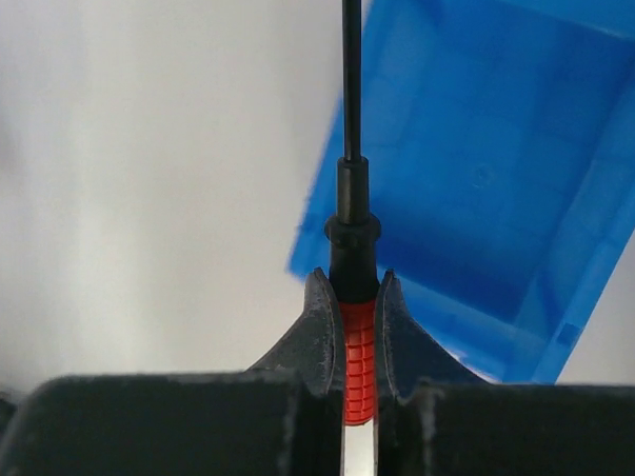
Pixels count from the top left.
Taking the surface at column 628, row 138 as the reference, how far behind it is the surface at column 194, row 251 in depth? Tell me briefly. The gap is 8.3 inches.
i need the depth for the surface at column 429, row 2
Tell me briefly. Approximately 11.0 inches.
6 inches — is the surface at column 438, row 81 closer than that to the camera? no
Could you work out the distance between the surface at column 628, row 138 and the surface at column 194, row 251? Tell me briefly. That's roughly 13.6 inches.
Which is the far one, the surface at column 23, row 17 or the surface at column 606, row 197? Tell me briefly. The surface at column 23, row 17 is the more distant one.
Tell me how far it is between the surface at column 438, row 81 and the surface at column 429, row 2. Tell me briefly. Around 2.0 inches, point to point.
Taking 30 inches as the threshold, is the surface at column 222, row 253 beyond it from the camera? no
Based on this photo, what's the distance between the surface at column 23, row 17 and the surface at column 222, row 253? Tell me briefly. It comes to 11.8 inches.
